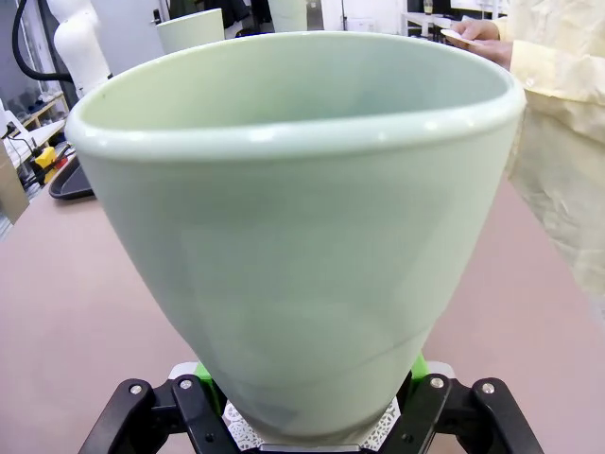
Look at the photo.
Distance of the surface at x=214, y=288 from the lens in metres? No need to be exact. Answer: ~0.06 m
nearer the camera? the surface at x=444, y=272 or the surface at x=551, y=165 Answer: The surface at x=444, y=272
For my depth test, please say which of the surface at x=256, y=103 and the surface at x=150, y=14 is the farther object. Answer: The surface at x=150, y=14
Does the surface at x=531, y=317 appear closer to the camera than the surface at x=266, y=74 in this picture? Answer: No
